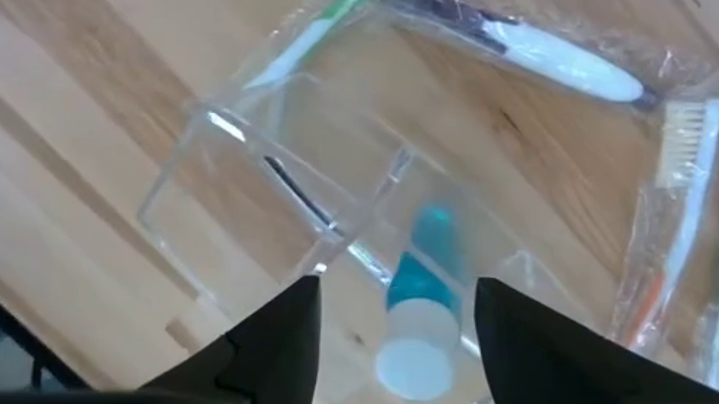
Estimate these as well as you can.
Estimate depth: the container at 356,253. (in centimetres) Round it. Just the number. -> 23
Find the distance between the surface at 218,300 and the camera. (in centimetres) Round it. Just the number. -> 27
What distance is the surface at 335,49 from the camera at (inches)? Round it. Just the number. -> 8
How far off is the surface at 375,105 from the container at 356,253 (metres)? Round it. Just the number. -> 0.07
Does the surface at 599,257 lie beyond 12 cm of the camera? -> Yes.
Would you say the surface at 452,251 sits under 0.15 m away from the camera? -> No.
